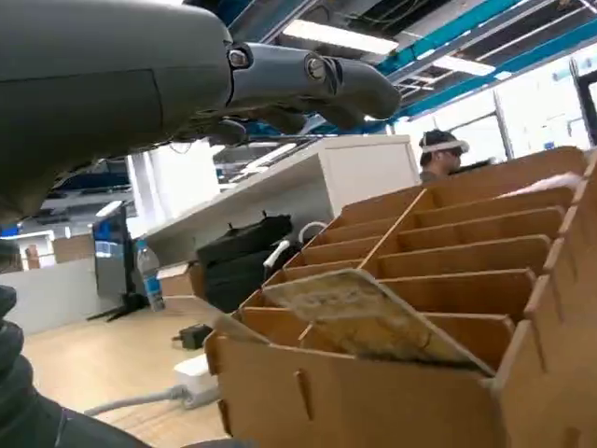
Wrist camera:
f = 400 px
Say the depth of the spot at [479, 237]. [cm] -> 21.3
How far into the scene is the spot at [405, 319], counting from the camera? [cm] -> 12.1
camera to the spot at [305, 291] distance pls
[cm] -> 13.2
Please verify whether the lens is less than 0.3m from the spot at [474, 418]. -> yes
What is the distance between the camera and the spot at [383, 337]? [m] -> 0.138
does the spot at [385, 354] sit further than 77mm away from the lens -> yes
